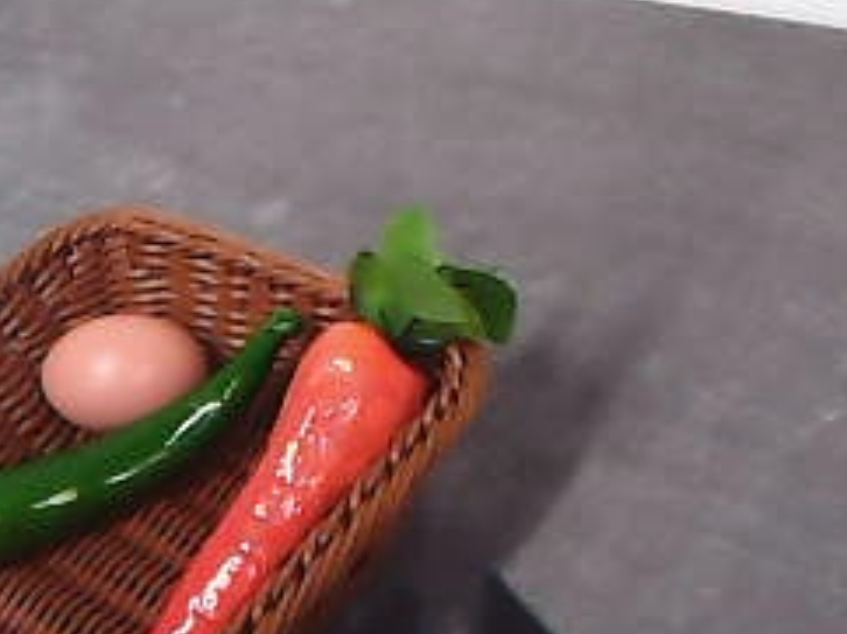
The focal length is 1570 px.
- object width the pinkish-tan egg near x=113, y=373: 2 inches.
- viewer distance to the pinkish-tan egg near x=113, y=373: 21 inches.
